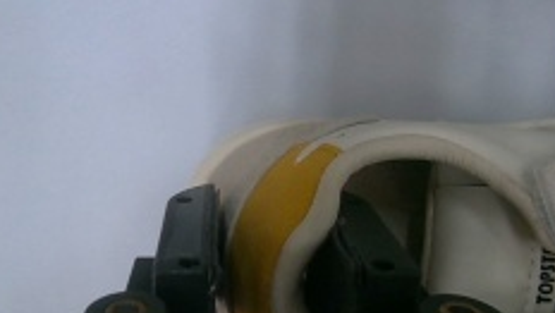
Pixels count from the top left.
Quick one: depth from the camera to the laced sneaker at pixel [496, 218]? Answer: approx. 9.5 centimetres
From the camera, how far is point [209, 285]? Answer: approx. 7.3 centimetres
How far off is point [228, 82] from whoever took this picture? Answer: approx. 17.1 centimetres
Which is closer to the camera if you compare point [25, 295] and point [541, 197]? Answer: point [541, 197]
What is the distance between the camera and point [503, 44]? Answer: approx. 19.3 centimetres
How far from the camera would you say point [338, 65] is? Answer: approx. 17.9 centimetres
